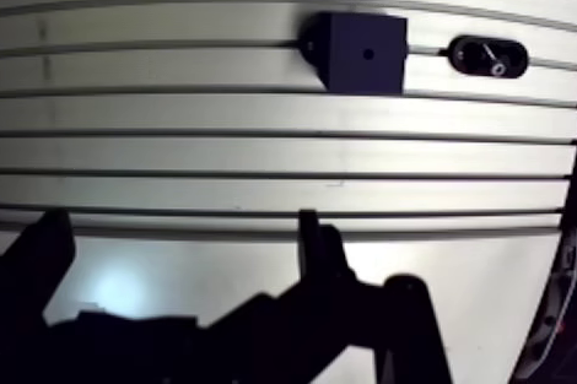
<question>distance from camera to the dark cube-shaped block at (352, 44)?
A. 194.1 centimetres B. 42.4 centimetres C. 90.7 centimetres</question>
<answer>B</answer>
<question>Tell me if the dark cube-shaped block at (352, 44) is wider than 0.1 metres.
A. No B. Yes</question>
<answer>A</answer>
